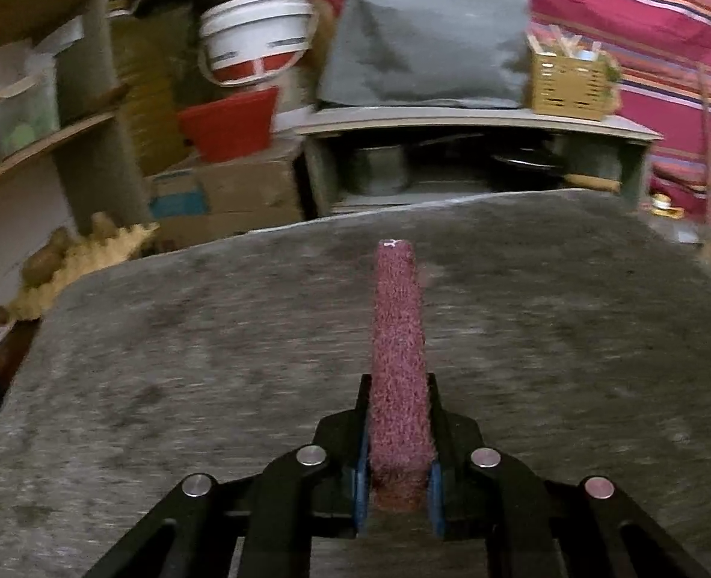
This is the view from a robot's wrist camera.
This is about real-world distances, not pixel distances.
> The spot at (369, 218) to the spot at (465, 568), how far?
33.0 cm
> For this image, determine the depth of the spot at (444, 577).
12.3 cm
> Is the spot at (369, 218) nearer to the camera than the spot at (622, 478), or the other way round?
The spot at (622, 478)
